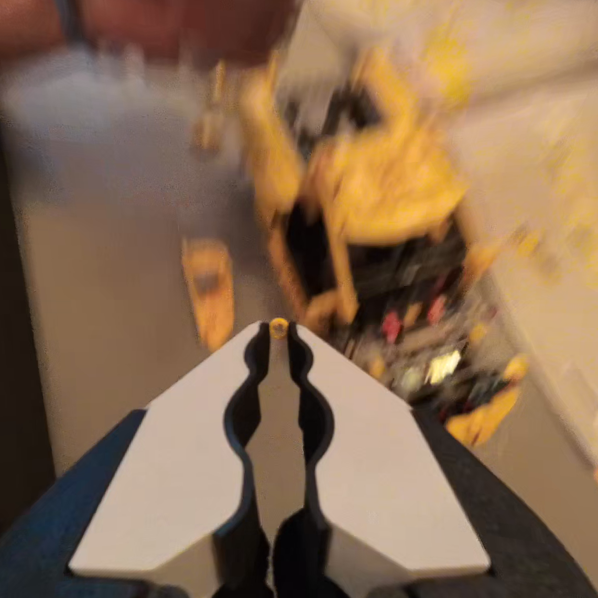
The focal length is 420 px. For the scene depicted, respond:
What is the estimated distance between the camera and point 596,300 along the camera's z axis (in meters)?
0.294

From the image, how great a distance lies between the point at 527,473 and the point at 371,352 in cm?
11.7

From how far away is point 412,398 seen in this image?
230 mm

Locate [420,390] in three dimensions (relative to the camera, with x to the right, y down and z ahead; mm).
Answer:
(66, 53, 228)

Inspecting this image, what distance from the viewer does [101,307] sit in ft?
0.880

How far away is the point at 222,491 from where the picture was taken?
7.0cm

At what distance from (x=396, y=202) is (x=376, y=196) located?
0.036 feet

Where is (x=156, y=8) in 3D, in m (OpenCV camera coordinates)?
(-0.068, -0.132, 0.225)

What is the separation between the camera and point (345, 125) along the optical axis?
327 millimetres

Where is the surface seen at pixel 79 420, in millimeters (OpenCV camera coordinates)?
(-128, 73, 233)

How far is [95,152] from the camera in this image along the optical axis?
1.064 ft

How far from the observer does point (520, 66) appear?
34.7cm

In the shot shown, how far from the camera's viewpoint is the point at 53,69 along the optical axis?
0.362 metres

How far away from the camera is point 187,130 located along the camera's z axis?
34.0 cm

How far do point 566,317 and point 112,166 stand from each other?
0.329 metres
